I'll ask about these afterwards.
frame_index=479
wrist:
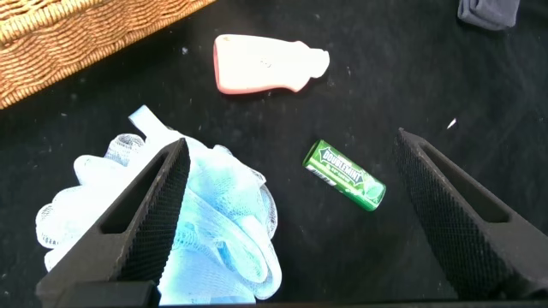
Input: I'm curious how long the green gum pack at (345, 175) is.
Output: 8.3 centimetres, roughly.
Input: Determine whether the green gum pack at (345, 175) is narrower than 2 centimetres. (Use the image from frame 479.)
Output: No.
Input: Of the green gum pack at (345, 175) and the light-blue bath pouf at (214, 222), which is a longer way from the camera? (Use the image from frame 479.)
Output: Probably the green gum pack.
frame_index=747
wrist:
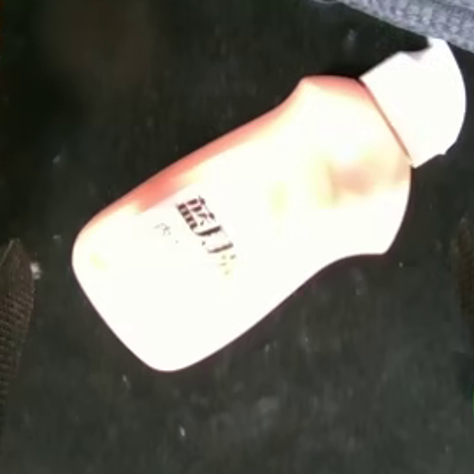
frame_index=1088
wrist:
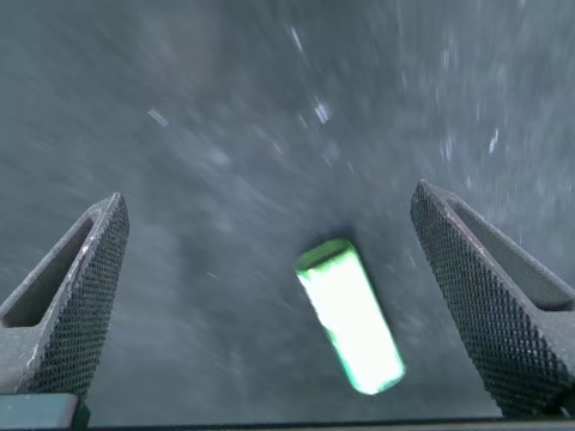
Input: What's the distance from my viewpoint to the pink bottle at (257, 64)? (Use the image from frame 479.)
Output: It's 24.9 centimetres away.
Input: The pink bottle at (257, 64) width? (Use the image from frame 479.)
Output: roughly 4.7 centimetres
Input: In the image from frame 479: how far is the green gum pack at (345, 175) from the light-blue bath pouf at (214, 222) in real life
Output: Estimated: 15.9 centimetres.
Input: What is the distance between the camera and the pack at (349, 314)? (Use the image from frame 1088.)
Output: The depth is 19.3 centimetres.
